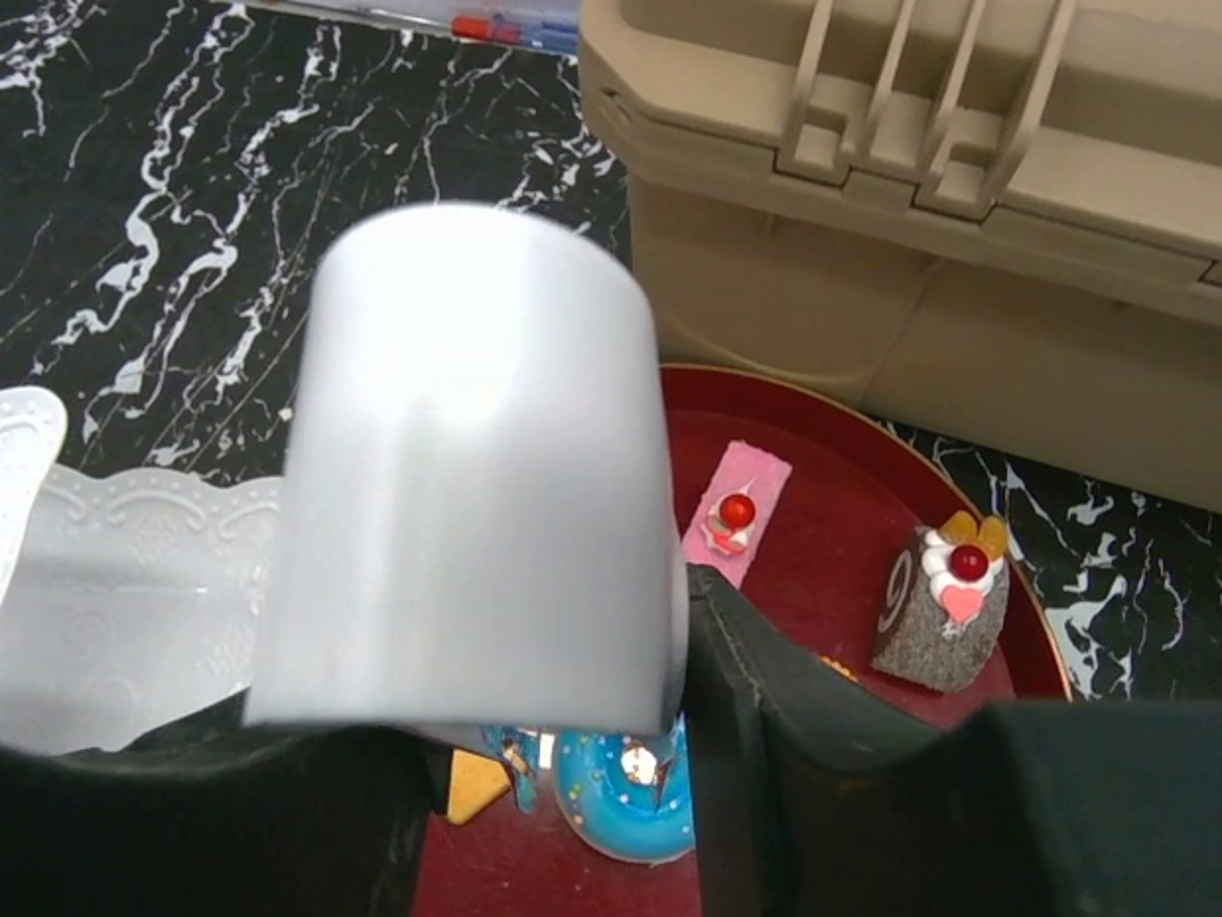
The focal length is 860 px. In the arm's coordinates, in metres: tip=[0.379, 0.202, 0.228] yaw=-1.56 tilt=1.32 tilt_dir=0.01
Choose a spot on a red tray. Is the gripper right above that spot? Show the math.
Red tray: at (519, 888)
Spot straight below the gripper: (571, 583)
Offset right in the picture ≈ -0.032 m
Offset up in the picture ≈ -0.047 m
Picture right, in the arm's axes = (cos(yaw), sin(yaw)) = (cos(-1.56), sin(-1.56)) = (0.011, -1.000)
Picture up, in the arm's axes = (-sin(yaw), cos(yaw)) = (1.000, 0.011)
Move = offset right × picture right + offset up × picture up = -0.032 × (0.011, -1.000) + (-0.047) × (1.000, 0.011) = (-0.047, 0.031) m
New position = tip + move = (0.379, 0.202) + (-0.047, 0.031) = (0.332, 0.233) m
Distance to move = √((-0.047)² + 0.031²) = 0.056 m
Lined up (within 0.02 m)? 0.056 ≥ 0.02, so no
